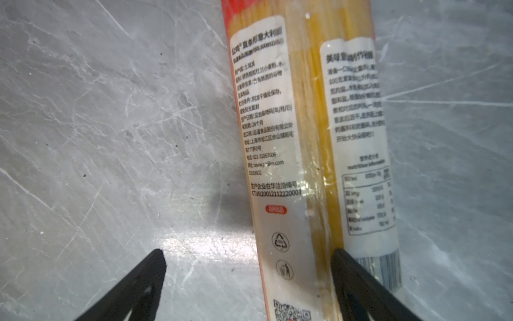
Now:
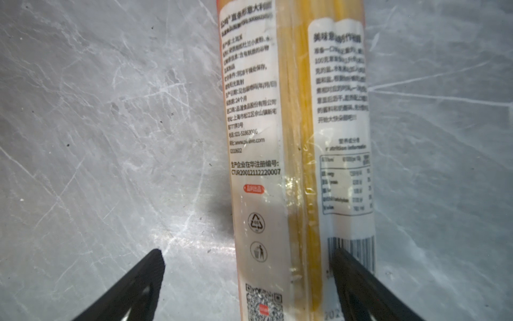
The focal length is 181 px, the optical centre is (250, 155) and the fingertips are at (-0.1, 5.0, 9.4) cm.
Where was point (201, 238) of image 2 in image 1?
[224, 257]
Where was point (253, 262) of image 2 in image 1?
[280, 280]
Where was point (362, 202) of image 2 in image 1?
[386, 217]
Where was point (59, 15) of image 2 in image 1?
[67, 48]
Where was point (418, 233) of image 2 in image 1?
[440, 237]
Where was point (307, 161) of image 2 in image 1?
[329, 182]
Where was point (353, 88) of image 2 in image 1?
[369, 105]
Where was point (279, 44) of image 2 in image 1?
[292, 68]
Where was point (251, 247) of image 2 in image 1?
[277, 265]
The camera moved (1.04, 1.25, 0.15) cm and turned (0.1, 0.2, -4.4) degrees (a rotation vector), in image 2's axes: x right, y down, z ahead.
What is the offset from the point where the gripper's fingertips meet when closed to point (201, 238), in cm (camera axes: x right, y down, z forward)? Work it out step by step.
In image 1: (224, 257)
Lens distortion: small
With the camera's turn undone = (224, 257) rotated by (-0.1, -0.2, 4.4) degrees = (216, 255)
Disparity in y = 255 - 238 = 17 px
Pixels from centre = 255 - 155 = 100 px
Depth = (focal length * move down - pixels from centre * move ahead) / disparity = (181 * 1.25 - 100 * 0.15) / 17 = (226.25 - 15) / 17 = 211.25 / 17 = 12.4 cm
Right of the camera ~ -3.4 cm
Down from the camera ~ 5.3 cm
Offset = (right, down, depth) - fingertips = (-3.4, 5.3, 12.4) - (-0.1, 5.0, 9.4) = (-3.3, 0.3, 3.0) cm
If I closed now, would that point be between the fingertips? no
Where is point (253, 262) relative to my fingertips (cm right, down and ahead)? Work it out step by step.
In image 1: (280, 280)
Lens distortion: small
With the camera's turn undone = (280, 280) rotated by (-0.1, -0.2, 4.4) degrees = (270, 282)
Disparity in y = 282 - 262 = 20 px
Pixels from centre = 282 - 155 = 127 px
Depth = (focal length * move down - pixels from centre * move ahead) / disparity = (181 * 1.25 - 127 * 0.15) / 20 = (226.25 - 19.05) / 20 = 207.2 / 20 = 10.4 cm
Right of the camera ~ 0.2 cm
Down from the camera ~ 5.8 cm
Offset = (right, down, depth) - fingertips = (0.2, 5.8, 10.4) - (-0.1, 5.0, 9.4) = (0.3, 0.8, 1.0) cm
If I closed now, would that point be between the fingertips? yes
